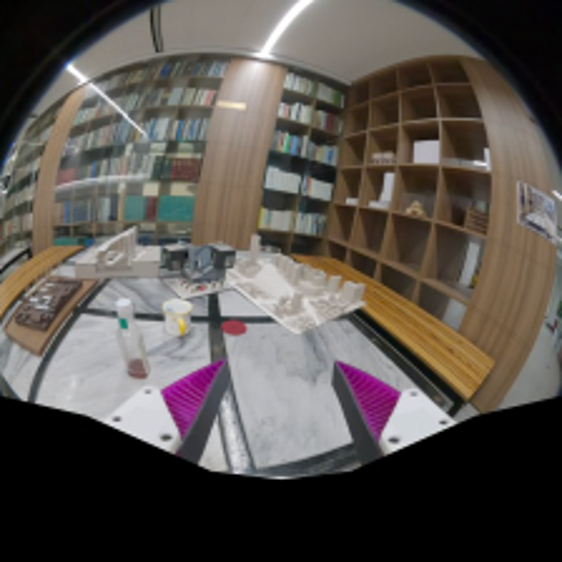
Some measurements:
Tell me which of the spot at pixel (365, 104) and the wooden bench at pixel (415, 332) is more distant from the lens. The spot at pixel (365, 104)
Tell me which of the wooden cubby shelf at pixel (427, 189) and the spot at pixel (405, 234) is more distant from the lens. The spot at pixel (405, 234)
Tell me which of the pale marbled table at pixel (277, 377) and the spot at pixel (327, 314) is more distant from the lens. The spot at pixel (327, 314)
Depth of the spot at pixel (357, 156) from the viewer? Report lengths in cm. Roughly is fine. 257 cm
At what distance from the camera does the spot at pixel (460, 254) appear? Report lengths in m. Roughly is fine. 1.67 m
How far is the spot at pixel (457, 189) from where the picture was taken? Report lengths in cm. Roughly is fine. 136 cm
